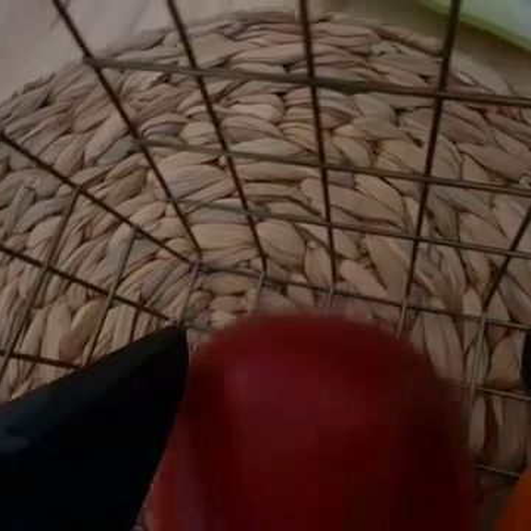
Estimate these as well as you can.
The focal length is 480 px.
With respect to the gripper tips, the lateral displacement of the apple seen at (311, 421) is 12mm left.
